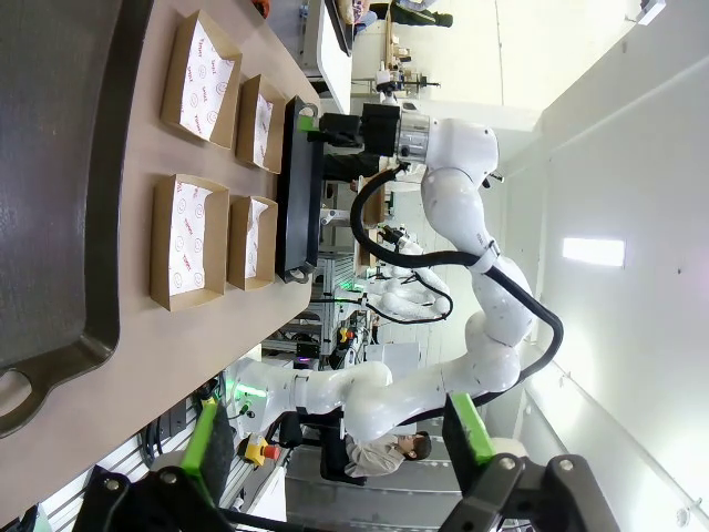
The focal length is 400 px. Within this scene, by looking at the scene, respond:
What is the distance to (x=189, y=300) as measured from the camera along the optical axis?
46.2cm

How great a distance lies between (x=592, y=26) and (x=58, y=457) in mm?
5349

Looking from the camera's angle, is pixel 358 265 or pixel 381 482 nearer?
pixel 358 265

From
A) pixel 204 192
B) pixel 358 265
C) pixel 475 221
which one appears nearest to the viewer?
pixel 204 192

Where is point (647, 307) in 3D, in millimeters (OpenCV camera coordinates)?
(1859, 205, 1993)

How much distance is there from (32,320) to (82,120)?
0.552 feet

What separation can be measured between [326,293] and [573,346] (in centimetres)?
218.2

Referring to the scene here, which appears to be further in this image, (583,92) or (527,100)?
(527,100)

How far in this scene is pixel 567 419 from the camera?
289.8 centimetres

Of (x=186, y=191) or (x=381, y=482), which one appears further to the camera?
(x=381, y=482)

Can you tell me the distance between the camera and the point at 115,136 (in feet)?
0.95

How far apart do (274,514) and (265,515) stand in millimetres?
99

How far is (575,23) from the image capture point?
347.5 centimetres

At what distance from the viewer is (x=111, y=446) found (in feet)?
1.06

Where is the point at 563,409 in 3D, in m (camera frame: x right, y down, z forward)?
(1.888, 1.178, 3.023)

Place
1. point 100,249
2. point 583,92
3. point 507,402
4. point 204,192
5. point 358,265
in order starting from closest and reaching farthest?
point 100,249, point 204,192, point 358,265, point 583,92, point 507,402

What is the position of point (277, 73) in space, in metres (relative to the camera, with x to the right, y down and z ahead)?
(-0.138, -0.398, 0.723)

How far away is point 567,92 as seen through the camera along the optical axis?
320.4cm

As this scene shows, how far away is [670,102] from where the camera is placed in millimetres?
1666

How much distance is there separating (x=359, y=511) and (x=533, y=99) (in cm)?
490.8

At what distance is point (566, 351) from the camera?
316.5cm

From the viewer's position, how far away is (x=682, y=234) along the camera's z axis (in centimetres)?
165.7

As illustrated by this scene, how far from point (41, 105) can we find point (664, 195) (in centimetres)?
269.9
